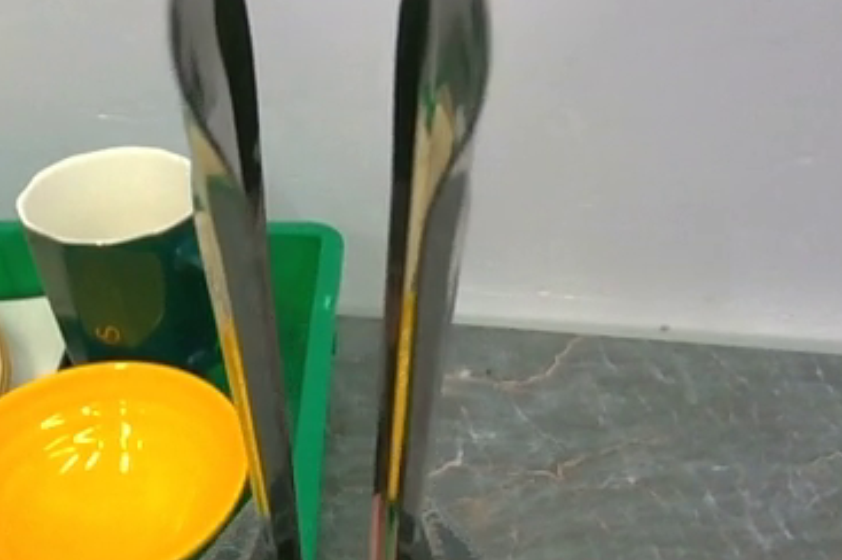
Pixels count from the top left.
When laying out callouts, which side of the dark cup, right or left, is farther from the gripper? Answer: Left.
Would a rule saying the gripper must be to the right of the dark cup, in the camera's view, be satisfied? Answer: Yes.
